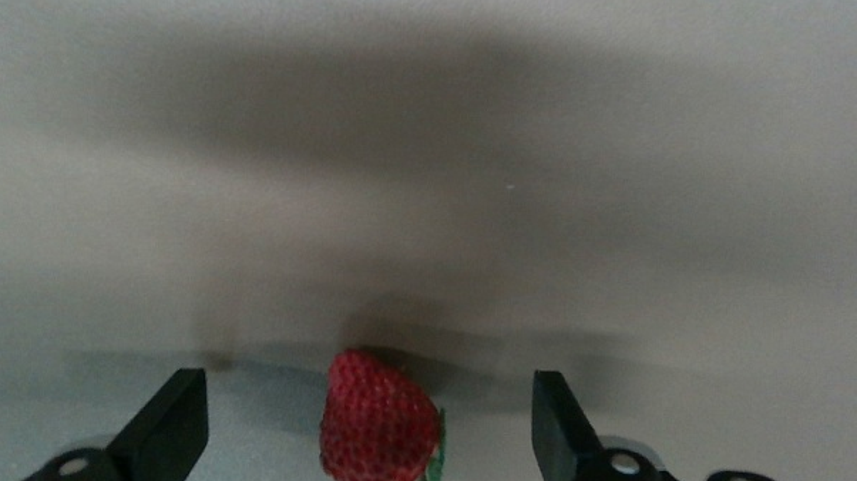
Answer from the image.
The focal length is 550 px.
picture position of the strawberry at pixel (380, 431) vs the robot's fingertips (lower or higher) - lower
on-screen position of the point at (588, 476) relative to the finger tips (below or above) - below
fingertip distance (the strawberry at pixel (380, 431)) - 3.2 cm
